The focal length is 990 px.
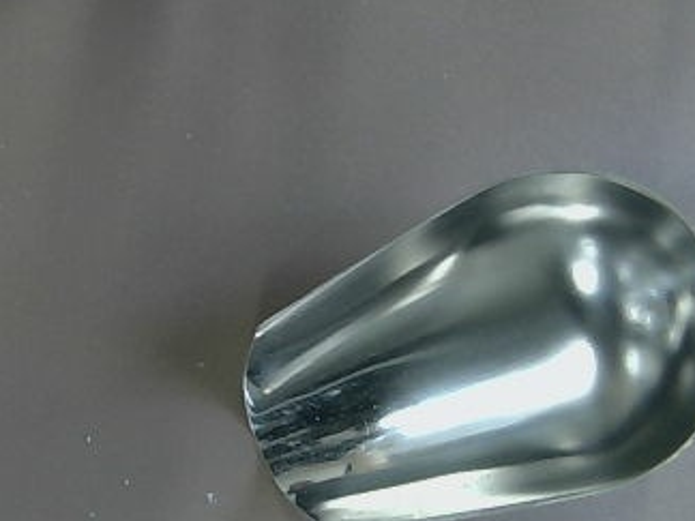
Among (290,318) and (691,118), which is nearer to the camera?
(290,318)

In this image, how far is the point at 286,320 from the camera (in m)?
0.319

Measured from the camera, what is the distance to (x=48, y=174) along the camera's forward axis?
0.331m

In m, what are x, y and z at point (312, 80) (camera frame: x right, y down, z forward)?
(-0.012, -0.062, 0.345)

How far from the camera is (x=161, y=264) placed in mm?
331

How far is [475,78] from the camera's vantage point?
1.154 ft

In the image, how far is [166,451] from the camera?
32.3cm

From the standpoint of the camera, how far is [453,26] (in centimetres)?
35.3

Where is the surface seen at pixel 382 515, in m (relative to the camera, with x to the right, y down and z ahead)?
(0.011, 0.082, 0.317)

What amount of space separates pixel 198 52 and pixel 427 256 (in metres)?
0.108

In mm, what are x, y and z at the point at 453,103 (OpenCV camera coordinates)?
(37, -54, 350)

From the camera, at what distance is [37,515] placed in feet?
1.036

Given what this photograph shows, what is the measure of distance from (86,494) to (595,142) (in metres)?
0.210

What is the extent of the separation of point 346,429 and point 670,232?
117 millimetres

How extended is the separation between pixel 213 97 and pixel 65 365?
4.10 inches

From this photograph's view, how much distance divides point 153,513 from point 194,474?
1.8cm

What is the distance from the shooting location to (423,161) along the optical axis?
0.346 meters

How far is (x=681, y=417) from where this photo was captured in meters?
0.307

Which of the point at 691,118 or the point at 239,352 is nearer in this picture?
the point at 239,352

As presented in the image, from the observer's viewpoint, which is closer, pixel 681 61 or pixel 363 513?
pixel 363 513

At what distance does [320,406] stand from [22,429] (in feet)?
0.323
